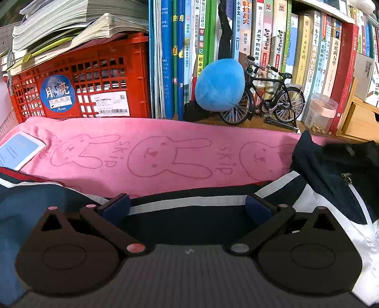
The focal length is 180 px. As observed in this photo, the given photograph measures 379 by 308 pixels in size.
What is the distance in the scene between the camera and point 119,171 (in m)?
0.180

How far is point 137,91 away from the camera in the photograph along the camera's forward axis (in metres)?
0.235

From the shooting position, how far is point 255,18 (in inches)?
7.60

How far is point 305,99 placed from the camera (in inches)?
10.34

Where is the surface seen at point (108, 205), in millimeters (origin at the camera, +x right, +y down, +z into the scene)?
(-51, 32, 99)

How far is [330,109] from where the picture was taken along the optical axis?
234 millimetres

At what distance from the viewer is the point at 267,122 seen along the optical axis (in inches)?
10.83

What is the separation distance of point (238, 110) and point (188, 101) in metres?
0.076

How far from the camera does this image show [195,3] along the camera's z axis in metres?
0.173

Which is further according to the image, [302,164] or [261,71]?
[261,71]

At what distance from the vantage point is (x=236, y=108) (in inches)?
9.99

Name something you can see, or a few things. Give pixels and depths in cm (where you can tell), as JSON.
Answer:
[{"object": "pink rabbit-print towel", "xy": [154, 154], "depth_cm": 20.2}, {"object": "plastic jar", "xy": [322, 111], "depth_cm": 24.2}, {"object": "blue-white card", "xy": [18, 148]}, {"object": "navy jacket", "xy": [189, 220], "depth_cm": 12.5}, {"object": "wooden drawer box", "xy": [360, 120]}, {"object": "model bicycle", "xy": [267, 99], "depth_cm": 26.5}]

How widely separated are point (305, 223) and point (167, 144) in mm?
177

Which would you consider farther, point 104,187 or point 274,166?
point 274,166

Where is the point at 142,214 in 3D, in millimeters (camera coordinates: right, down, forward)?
(-36, 46, 129)

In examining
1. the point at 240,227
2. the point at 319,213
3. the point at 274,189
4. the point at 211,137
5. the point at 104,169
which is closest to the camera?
the point at 319,213

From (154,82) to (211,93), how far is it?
88mm

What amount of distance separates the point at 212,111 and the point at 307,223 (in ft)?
0.720
